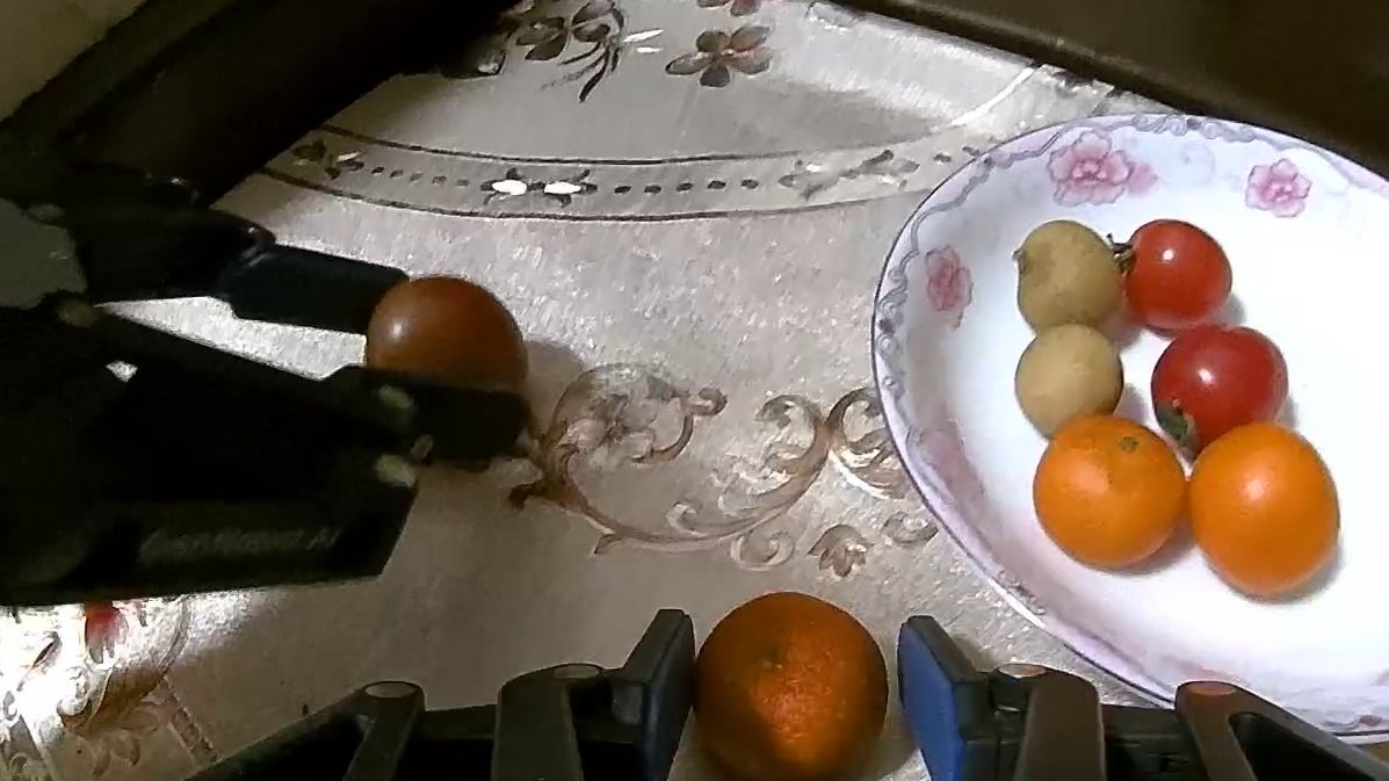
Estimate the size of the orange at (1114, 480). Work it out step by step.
Real span ~ 2.9 cm
Edges: (1078, 560), (1139, 425)
Span in the image = sqrt((1139 - 1078)**2 + (560 - 425)**2) = 148 px
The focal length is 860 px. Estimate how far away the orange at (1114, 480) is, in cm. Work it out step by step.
Depth = focal length * real span / span in the image = 860 * 2.9 / 148 = 16.9 cm
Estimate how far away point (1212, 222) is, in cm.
22.6
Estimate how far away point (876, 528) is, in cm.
19.0
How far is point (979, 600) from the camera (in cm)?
17.7
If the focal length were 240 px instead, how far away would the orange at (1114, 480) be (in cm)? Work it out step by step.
Depth = focal length * real span / span in the image = 240 * 2.9 / 148 = 4.7 cm
